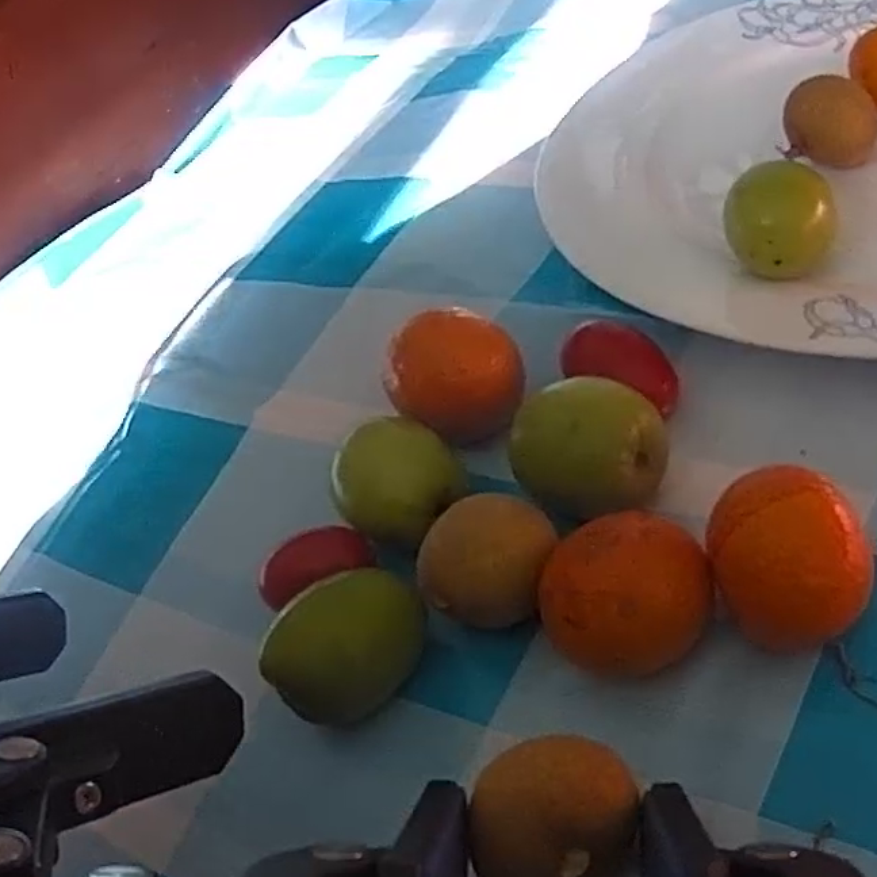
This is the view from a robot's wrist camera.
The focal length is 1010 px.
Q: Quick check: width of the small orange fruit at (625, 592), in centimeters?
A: Roughly 3.1 cm
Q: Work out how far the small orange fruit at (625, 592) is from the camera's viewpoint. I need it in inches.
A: Roughly 6.9 in
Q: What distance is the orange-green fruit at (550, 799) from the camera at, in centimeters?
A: Roughly 13.5 cm
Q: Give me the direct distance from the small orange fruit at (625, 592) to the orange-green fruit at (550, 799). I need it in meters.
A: Roughly 0.050 m
